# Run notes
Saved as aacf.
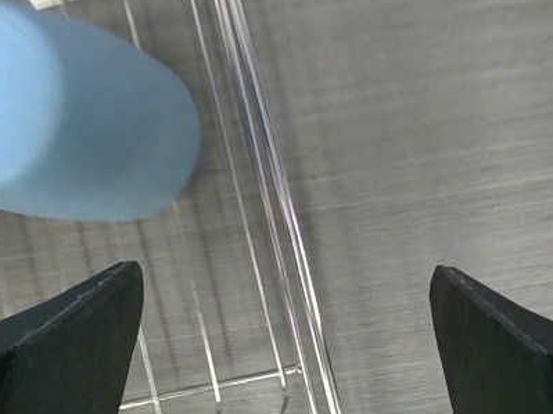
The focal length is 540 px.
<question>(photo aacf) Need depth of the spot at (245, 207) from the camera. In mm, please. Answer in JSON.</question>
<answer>{"estimate_mm": 274}</answer>
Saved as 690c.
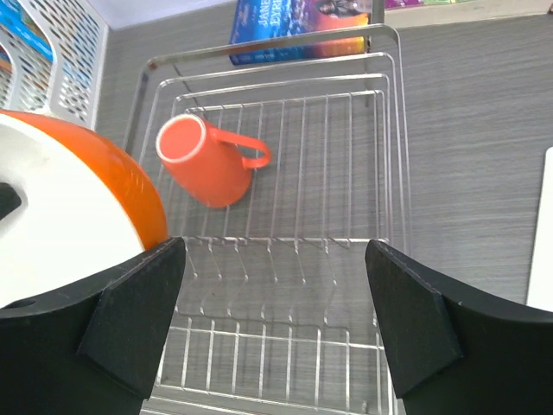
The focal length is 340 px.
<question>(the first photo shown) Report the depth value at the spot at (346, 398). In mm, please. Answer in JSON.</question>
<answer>{"estimate_mm": 273}</answer>
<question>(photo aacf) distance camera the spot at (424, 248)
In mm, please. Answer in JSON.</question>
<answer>{"estimate_mm": 268}</answer>
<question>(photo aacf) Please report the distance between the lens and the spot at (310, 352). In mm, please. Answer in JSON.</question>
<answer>{"estimate_mm": 273}</answer>
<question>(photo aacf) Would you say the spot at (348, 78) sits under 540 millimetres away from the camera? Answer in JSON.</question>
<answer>{"estimate": true}</answer>
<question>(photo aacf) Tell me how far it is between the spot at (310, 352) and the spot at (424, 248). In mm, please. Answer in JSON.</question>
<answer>{"estimate_mm": 77}</answer>
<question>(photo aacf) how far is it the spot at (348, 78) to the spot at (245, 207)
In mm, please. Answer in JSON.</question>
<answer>{"estimate_mm": 82}</answer>
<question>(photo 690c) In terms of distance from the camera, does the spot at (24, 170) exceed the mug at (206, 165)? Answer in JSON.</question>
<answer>{"estimate": false}</answer>
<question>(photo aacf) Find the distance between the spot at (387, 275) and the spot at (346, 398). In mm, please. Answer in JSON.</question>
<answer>{"estimate_mm": 66}</answer>
